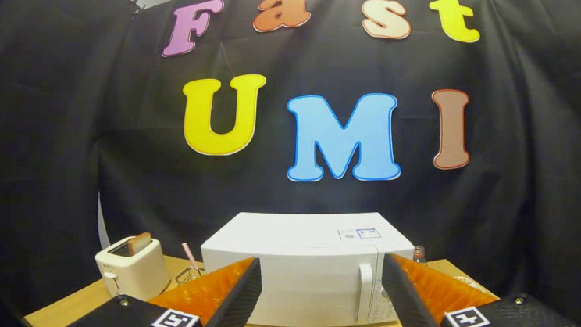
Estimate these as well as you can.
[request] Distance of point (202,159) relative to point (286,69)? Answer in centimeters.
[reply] Estimated: 44 centimeters.
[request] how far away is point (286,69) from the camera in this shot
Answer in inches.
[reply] Estimated at 32 inches.
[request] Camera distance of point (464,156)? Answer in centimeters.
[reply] Roughly 69 centimeters.
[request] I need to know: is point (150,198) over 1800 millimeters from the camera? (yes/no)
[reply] no
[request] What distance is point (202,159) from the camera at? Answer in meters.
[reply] 0.83 meters or so.
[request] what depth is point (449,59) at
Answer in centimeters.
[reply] I'd estimate 71 centimeters.
